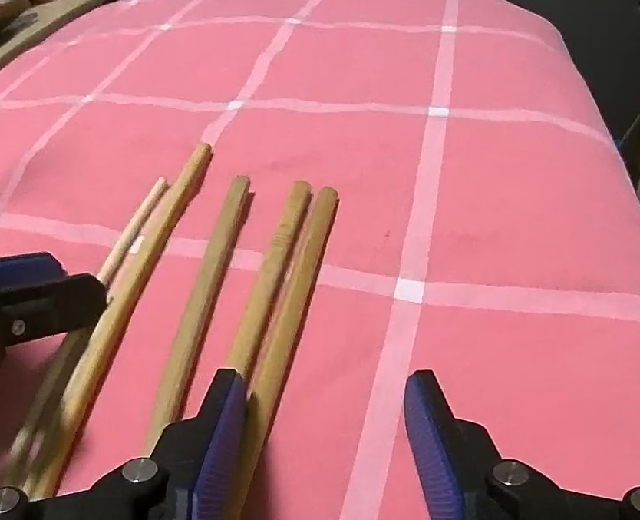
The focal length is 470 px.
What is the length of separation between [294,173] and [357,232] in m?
0.045

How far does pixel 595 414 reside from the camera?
117 mm

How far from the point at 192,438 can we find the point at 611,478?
0.110 m

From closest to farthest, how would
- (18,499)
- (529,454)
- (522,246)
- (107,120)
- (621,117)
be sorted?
1. (18,499)
2. (529,454)
3. (522,246)
4. (107,120)
5. (621,117)

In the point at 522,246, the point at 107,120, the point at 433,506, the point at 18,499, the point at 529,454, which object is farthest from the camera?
the point at 107,120

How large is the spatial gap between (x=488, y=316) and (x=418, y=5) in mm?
271

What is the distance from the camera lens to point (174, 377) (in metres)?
0.139

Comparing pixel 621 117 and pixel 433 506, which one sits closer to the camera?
pixel 433 506

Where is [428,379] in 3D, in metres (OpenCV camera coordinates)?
(0.028, 0.031, 0.118)

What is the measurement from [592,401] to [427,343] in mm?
56

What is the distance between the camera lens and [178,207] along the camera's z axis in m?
0.194

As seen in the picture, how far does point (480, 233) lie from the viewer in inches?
6.72

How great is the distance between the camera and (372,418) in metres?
0.128

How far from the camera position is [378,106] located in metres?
0.229

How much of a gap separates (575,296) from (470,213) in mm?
53

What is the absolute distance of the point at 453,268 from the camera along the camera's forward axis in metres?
0.162

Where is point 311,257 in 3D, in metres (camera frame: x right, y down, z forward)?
(-0.003, -0.001, 0.168)

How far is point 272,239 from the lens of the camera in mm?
175

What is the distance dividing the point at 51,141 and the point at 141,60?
0.310 ft

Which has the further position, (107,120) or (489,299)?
(107,120)

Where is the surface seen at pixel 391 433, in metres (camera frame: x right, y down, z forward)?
(0.020, 0.048, 0.124)

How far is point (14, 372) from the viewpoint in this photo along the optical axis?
14.6 centimetres

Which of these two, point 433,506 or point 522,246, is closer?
point 433,506
